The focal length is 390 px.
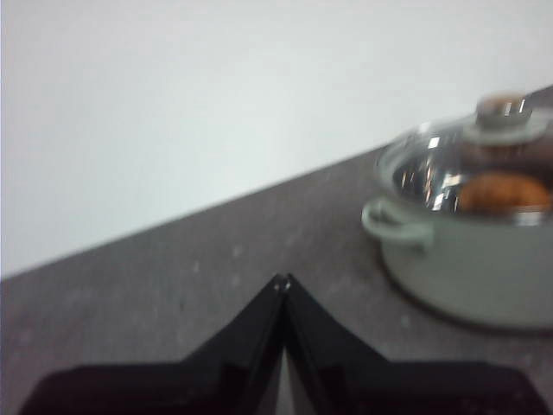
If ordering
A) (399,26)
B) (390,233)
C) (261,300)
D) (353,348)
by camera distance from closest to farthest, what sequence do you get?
(353,348), (261,300), (390,233), (399,26)

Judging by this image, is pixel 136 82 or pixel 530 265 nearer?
pixel 530 265

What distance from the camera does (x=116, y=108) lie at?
2.114 feet

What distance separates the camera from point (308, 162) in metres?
0.806

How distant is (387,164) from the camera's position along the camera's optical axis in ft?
1.410

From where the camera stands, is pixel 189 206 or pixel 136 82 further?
pixel 189 206

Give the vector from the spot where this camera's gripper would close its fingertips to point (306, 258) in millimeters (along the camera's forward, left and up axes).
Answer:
(409, -32, -42)

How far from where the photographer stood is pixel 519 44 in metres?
0.866

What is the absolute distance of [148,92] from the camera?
650mm

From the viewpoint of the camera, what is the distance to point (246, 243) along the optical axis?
1.999ft

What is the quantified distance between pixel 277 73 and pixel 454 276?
502 mm

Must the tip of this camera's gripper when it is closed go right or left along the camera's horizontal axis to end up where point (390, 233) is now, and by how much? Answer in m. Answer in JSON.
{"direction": "right", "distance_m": 0.094}

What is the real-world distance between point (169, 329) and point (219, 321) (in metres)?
0.063

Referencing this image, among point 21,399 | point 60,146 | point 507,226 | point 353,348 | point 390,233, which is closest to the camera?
point 353,348

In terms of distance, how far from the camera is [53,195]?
0.665 meters

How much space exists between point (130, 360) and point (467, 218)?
0.382 metres

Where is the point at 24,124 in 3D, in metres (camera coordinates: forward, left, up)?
(0.610, 0.400, 0.129)

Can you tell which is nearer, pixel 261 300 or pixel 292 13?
pixel 261 300

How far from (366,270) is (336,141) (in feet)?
1.258

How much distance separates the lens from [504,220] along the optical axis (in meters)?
0.295

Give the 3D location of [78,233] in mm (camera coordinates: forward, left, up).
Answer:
(705, 366, -45)

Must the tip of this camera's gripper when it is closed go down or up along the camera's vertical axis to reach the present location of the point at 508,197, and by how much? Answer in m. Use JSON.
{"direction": "up", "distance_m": 0.037}

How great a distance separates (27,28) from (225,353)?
0.662 metres

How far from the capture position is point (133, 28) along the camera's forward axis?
608mm

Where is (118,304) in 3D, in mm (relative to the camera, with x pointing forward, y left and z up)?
(546, 227, -134)

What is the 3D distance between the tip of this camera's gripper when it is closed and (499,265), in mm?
248

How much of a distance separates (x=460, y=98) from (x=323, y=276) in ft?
1.972
